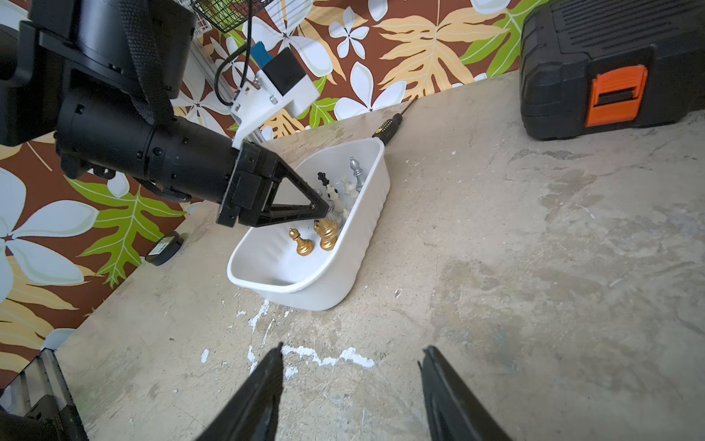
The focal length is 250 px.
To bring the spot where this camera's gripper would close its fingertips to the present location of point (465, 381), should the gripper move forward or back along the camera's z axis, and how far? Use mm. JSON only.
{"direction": "forward", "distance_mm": 86}

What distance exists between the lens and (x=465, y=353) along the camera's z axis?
193mm

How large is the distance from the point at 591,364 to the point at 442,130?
348mm

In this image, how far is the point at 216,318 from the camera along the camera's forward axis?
351 mm

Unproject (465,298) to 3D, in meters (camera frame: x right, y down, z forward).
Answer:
(0.103, 0.066, 0.221)

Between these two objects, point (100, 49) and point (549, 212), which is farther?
point (549, 212)

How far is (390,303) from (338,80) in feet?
1.92

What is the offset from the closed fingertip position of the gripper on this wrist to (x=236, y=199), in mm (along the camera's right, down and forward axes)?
(-91, -66, 100)

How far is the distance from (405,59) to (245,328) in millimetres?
582

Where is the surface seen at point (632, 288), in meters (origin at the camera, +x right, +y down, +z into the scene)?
(0.200, 0.046, 0.175)

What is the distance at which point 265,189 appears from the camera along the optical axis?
8.41 inches

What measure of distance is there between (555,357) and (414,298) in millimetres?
108

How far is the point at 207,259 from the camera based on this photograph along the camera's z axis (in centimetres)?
47.8

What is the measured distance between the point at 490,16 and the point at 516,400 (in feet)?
1.83

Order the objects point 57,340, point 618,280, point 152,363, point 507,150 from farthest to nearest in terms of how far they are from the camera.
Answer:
point 57,340 > point 152,363 > point 507,150 > point 618,280

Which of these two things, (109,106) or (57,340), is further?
(57,340)

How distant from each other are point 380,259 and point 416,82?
45.9cm

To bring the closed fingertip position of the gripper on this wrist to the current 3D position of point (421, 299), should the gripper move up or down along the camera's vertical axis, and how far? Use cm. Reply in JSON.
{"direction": "down", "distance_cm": 2.1}

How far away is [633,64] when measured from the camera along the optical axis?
227 millimetres

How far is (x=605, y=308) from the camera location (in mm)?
174

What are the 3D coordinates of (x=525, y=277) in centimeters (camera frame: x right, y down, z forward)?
(14.9, 4.6, 21.1)

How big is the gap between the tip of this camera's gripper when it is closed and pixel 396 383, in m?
0.13

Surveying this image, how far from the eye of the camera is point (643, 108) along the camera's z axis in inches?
9.39

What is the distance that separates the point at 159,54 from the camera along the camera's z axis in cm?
16.3

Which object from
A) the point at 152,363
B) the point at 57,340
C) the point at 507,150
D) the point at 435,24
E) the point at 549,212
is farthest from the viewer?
the point at 57,340

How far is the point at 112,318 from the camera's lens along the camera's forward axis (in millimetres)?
486

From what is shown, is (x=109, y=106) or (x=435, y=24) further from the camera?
(x=435, y=24)
